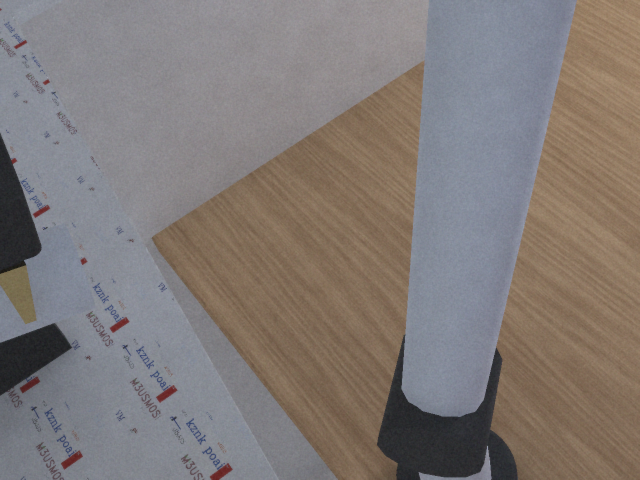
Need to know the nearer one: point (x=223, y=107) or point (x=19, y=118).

The closer one is point (x=223, y=107).

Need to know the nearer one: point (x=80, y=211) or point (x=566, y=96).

The closer one is point (x=566, y=96).

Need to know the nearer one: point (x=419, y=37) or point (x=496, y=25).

The closer one is point (x=496, y=25).

